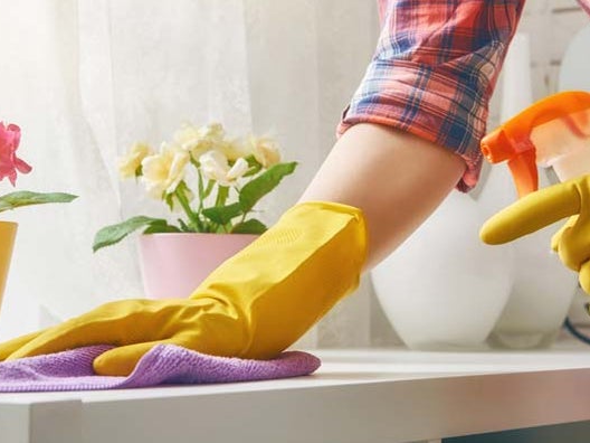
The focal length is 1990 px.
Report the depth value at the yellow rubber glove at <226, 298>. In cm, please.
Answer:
128
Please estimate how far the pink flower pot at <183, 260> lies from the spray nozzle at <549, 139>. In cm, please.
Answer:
44
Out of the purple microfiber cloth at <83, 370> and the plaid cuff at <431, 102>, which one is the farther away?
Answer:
plaid cuff
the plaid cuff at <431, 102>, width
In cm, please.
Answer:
10
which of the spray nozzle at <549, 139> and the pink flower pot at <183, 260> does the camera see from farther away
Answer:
pink flower pot
